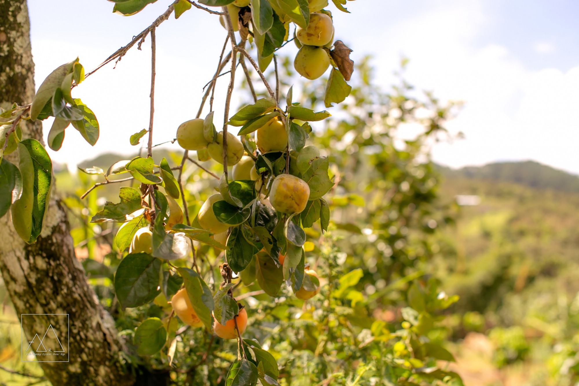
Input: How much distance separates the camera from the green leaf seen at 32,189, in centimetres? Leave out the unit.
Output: 65.2
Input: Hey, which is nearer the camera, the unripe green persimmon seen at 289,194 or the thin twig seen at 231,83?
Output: unripe green persimmon
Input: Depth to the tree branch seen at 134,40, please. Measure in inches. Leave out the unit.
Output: 29.0
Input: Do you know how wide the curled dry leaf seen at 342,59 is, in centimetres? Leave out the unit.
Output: 2.8
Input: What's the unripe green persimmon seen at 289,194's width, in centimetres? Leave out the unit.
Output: 5.5
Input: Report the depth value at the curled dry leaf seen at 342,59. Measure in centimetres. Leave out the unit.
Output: 84.6
